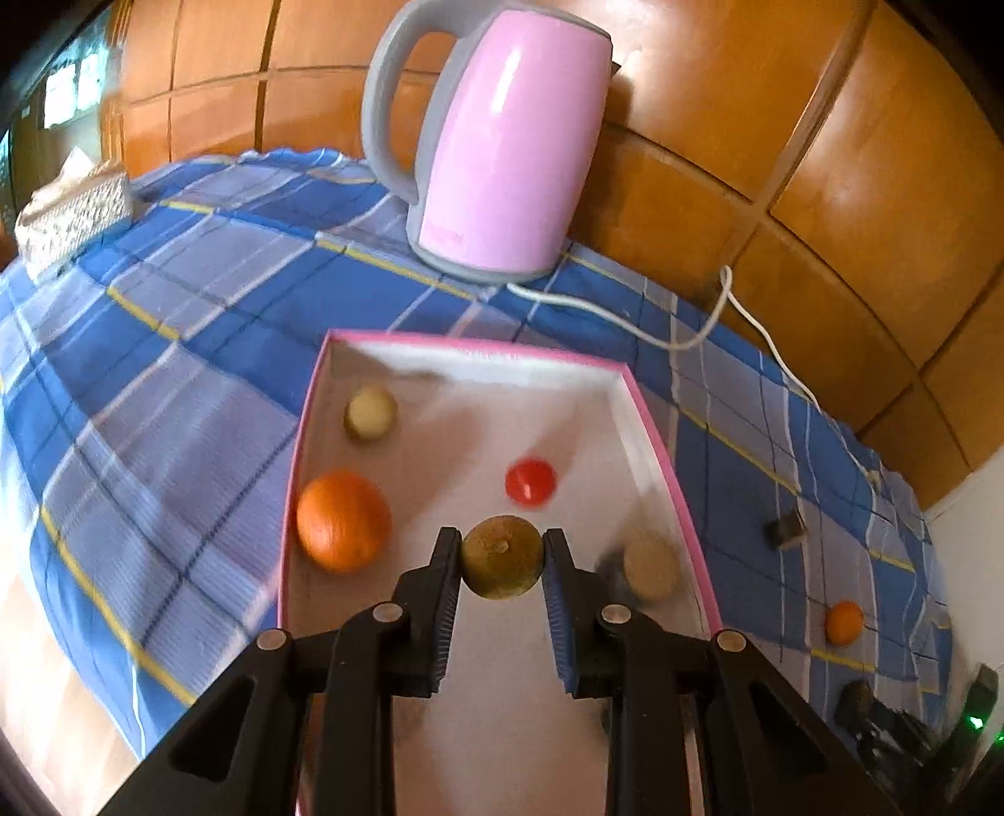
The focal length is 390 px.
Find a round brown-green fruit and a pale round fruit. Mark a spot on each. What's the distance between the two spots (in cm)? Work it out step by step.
Round brown-green fruit: at (502, 556), depth ~ 10.1 cm
Pale round fruit: at (371, 413), depth ~ 17.7 cm
Gap across the image ~ 7.6 cm
Depth gap = 17.7 - 10.1 = 7.6 cm
Total distance = sqrt(gap across the image**2 + depth gap**2) = sqrt(7.6**2 + 7.6**2) = 10.7 cm
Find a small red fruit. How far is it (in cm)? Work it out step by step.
Location: (531, 481)
Edges: (512, 464), (549, 501)
Apparent size = sqrt((549 - 512)**2 + (501 - 464)**2) = 52 px
Real size ~ 2.5 cm
Depth = focal length * real size / apparent size = 390 * 2.5 / 52 = 18.8 cm
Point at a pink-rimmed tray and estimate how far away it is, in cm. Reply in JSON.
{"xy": [477, 349], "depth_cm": 21.7}
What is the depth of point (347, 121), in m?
0.39
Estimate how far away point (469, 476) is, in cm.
19.5
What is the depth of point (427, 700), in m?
0.13
